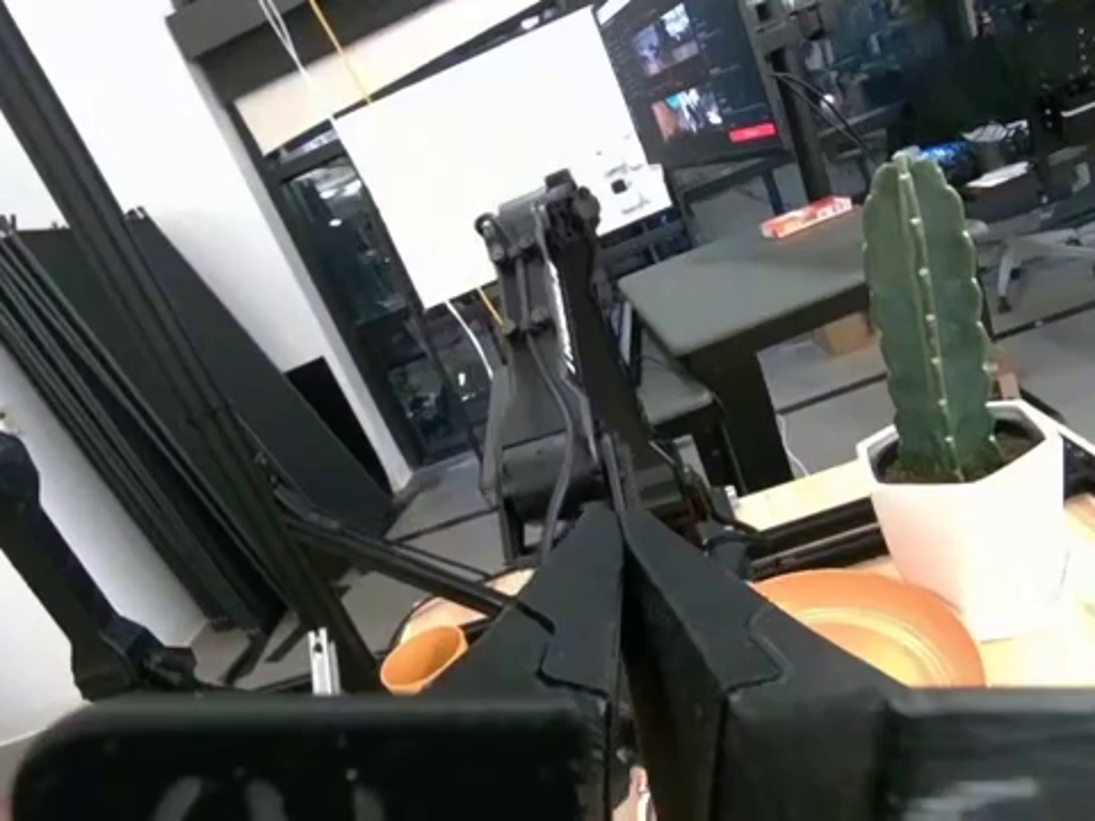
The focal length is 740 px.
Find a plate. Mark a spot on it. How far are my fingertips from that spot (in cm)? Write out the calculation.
Where the fingertips would meet: at (623, 535), depth ≈ 10.9 cm
Plate: at (881, 616), depth ≈ 58.6 cm
Ahead = object depth - fingertip depth = 58.6 - 10.9 = 47.7 cm
Right of the fingertips ≈ 25.3 cm
Down from the fingertips ≈ 14.7 cm
Straight-line distance = √(ahead² + right² + down²) = √(47.7² + 25.3² + 14.7²) = 56.0 cm
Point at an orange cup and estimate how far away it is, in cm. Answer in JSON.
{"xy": [414, 662], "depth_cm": 65.5}
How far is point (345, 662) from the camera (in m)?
0.77
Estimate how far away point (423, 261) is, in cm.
330.4
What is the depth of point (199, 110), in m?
3.33
